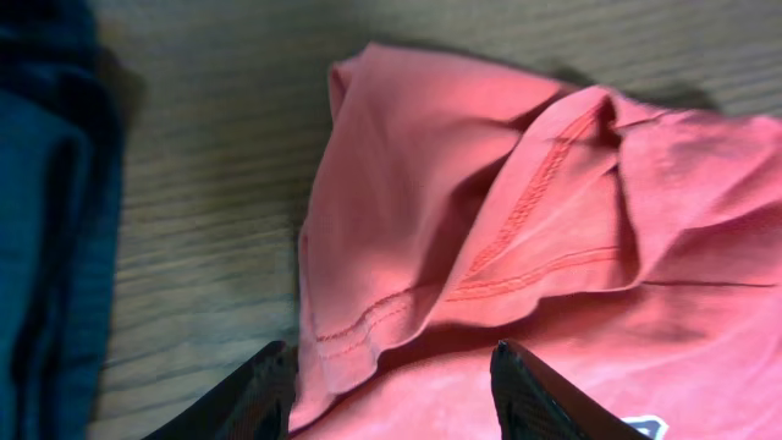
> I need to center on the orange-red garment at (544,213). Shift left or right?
For the orange-red garment, it's right.
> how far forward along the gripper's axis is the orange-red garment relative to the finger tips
Looks like 59 mm.
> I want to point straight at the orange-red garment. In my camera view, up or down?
Direction: up.
